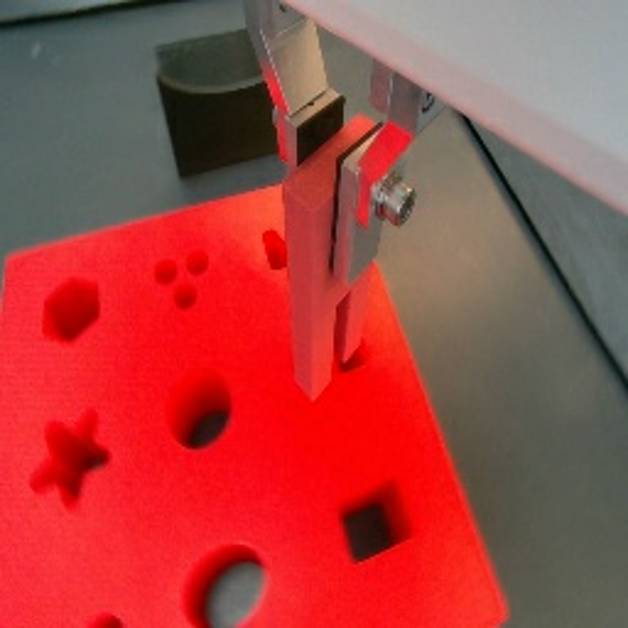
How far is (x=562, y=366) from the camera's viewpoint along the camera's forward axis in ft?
0.930

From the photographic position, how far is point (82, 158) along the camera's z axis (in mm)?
354

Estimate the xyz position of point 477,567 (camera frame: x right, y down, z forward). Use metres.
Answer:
(0.082, 0.090, 0.182)

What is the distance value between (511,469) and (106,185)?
366 mm

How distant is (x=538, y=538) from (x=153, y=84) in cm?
45.1

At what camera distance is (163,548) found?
18.0 centimetres

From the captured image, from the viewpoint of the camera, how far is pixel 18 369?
0.696ft

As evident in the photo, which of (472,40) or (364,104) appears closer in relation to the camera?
(472,40)

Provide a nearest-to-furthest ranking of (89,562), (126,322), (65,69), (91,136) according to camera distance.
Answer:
1. (89,562)
2. (126,322)
3. (91,136)
4. (65,69)

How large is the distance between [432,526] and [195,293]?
168 mm

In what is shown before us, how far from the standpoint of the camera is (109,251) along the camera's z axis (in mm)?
248

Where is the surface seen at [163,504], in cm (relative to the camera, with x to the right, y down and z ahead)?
(-7.0, 6.9, 18.7)

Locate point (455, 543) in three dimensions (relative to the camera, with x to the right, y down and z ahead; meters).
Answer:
(0.072, 0.083, 0.186)

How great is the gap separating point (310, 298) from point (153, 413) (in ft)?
0.367

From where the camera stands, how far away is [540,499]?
0.802ft

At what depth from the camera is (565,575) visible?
22.7cm

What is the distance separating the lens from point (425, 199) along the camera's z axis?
347mm

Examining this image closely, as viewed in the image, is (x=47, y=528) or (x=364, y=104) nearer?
(x=47, y=528)

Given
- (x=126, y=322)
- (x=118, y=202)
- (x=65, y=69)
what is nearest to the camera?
(x=126, y=322)

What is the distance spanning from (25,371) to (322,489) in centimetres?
17.1

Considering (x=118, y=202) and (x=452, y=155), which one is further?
(x=452, y=155)

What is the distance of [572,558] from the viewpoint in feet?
0.758

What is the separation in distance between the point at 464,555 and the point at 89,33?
1.735ft
